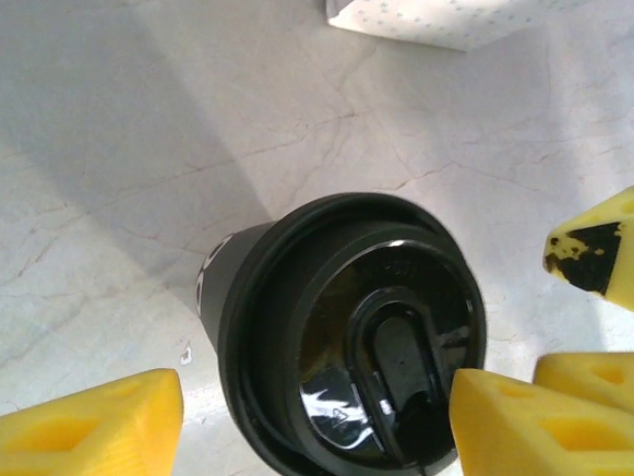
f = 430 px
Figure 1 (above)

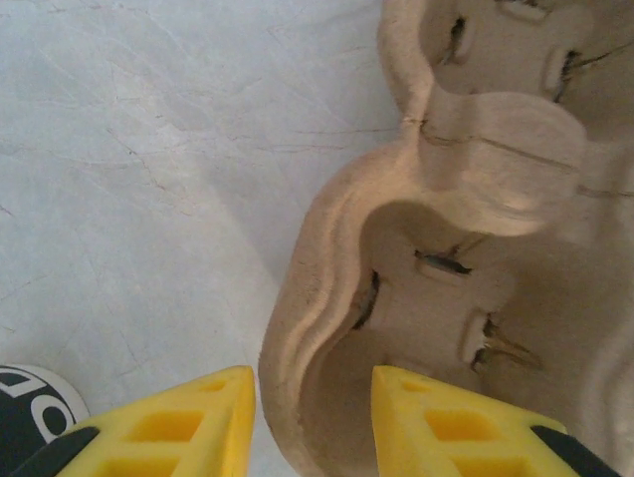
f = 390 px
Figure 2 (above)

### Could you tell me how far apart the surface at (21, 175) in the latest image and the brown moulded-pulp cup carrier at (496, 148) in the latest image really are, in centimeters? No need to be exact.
Approximately 18 cm.

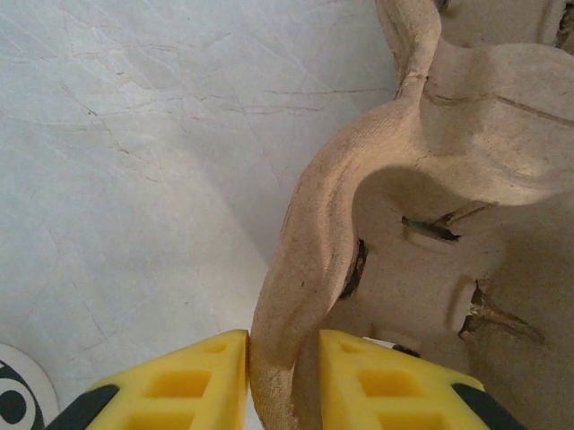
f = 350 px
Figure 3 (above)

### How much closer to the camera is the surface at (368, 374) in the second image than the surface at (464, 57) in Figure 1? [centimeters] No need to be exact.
15 cm.

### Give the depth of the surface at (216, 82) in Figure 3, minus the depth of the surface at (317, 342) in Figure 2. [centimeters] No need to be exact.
3 cm.

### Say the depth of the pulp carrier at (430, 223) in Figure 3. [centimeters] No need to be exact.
Approximately 13 cm.

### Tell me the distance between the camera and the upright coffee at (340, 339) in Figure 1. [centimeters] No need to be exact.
Approximately 11 cm.

